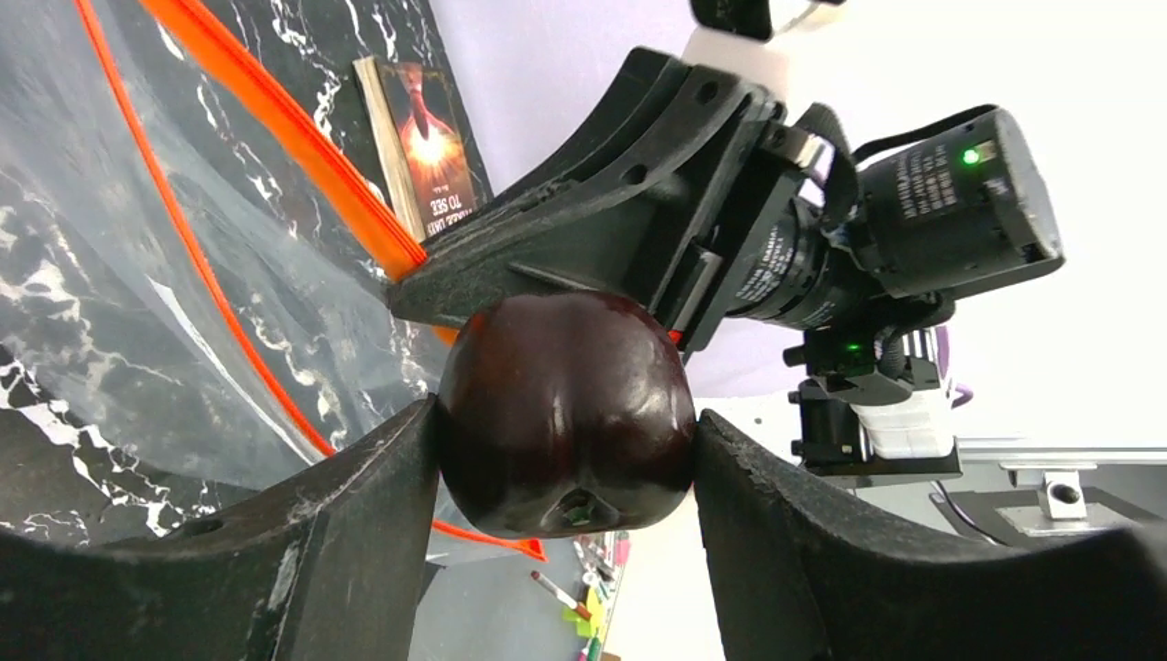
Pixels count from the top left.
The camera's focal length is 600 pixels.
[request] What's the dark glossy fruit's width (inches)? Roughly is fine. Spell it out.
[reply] two inches
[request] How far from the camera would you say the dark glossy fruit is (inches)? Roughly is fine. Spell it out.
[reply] five inches
